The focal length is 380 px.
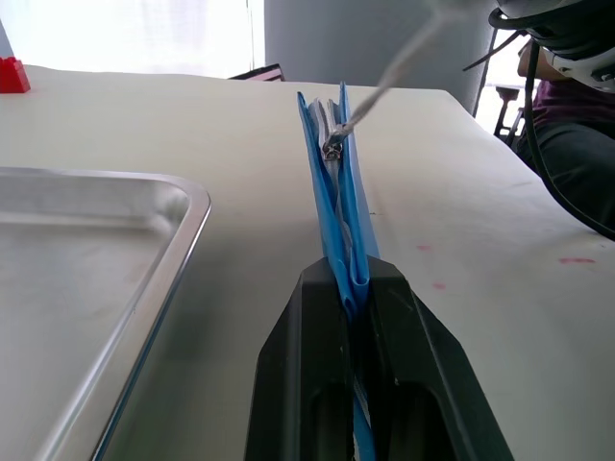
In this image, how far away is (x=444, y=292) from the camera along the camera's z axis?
18.6 centimetres

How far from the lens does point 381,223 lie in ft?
0.803

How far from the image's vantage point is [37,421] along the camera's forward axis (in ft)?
0.431

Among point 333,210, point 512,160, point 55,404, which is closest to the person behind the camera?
point 333,210

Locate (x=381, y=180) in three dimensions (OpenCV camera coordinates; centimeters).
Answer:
(5.9, -4.0, 30.3)

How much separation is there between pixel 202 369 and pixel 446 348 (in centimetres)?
10.9

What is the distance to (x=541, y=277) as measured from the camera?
199 millimetres

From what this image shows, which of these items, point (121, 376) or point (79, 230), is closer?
point (121, 376)

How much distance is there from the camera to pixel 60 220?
0.790ft

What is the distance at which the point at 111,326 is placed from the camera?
167 mm

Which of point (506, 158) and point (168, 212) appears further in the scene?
point (506, 158)

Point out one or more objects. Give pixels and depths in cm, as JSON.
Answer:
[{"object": "small zipper slider", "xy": [332, 148], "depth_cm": 11.1}, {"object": "folded blue fabric", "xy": [339, 210], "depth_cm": 9.5}]

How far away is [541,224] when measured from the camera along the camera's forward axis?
0.823 feet

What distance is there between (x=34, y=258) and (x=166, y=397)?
0.137 metres

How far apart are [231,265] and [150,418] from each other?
0.086 metres

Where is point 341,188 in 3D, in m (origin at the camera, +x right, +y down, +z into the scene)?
(0.009, -0.011, 0.100)

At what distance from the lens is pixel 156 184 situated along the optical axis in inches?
8.79
